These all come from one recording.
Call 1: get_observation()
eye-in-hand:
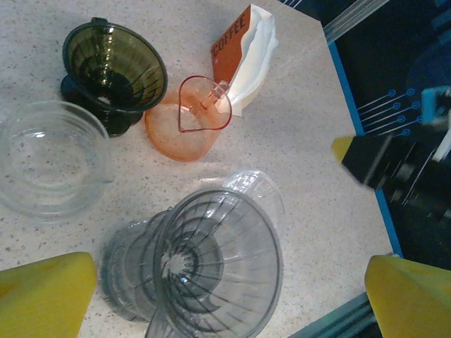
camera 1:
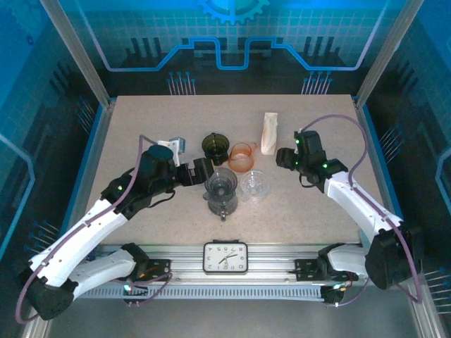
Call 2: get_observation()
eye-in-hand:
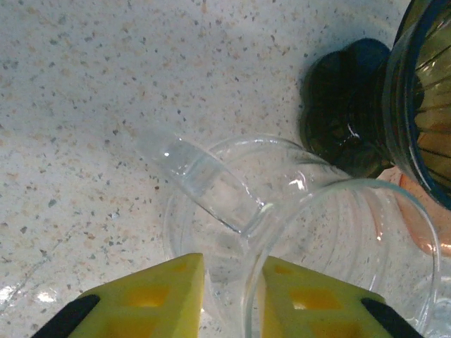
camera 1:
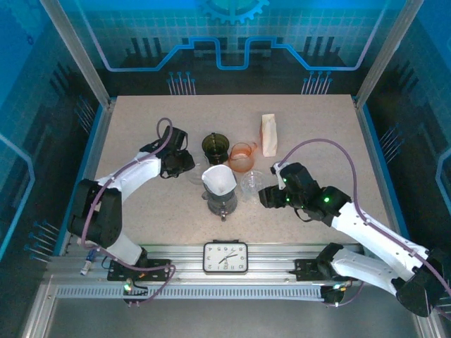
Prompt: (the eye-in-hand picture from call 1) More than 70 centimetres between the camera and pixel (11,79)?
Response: no

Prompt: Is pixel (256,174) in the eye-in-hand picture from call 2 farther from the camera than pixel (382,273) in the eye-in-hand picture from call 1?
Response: yes

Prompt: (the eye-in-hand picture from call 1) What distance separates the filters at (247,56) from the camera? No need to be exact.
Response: 41 centimetres

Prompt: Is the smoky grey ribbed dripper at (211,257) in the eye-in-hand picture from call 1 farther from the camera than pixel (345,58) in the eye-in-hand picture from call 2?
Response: yes

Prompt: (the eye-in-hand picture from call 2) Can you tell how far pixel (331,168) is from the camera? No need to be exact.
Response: 19 centimetres

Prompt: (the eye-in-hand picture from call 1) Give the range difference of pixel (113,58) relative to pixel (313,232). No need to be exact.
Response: -19 centimetres

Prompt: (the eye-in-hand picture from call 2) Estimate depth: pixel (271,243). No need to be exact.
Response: 18 centimetres

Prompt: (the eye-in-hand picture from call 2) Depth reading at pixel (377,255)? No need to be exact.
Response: 22 centimetres

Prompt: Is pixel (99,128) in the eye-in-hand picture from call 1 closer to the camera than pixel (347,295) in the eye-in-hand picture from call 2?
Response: no

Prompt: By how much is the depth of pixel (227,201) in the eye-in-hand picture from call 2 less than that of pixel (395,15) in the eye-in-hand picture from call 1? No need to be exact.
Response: 52 centimetres

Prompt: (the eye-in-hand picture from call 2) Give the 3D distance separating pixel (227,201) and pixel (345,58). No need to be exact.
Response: 12 centimetres

